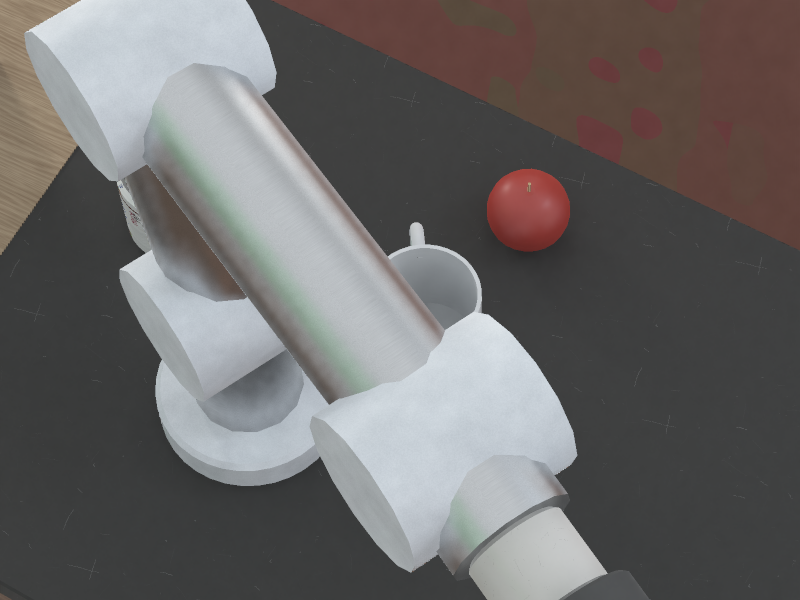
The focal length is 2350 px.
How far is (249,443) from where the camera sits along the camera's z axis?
1.714 metres

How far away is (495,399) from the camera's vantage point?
131.9 cm

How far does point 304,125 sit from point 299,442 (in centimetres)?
29.6

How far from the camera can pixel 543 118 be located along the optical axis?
8.217ft

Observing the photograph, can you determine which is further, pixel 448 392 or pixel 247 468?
pixel 247 468

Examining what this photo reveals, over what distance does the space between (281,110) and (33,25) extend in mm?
223

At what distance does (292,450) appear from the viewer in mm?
1710

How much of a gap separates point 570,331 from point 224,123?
483 mm

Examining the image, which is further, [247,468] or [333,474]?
[247,468]

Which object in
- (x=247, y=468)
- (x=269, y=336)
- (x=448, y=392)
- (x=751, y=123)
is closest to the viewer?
(x=448, y=392)

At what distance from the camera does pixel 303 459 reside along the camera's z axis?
5.648 feet

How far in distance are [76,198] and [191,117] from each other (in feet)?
1.600

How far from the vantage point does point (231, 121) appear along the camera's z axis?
1.386m

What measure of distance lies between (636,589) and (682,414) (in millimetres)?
462

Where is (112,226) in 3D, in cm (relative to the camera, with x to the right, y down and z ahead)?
(-22.5, -5.8, 184.3)

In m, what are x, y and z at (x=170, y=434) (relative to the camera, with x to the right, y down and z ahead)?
(-0.168, 0.098, 1.722)

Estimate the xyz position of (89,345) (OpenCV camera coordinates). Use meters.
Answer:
(-0.237, 0.035, 1.794)

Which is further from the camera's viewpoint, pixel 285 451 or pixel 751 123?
pixel 751 123

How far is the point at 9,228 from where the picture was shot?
6.044 ft

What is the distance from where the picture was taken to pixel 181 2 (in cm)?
139.8

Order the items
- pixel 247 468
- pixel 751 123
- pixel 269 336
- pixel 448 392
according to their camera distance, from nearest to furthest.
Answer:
pixel 448 392 → pixel 269 336 → pixel 247 468 → pixel 751 123

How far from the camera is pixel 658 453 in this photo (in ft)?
5.708

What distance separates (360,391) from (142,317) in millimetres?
324
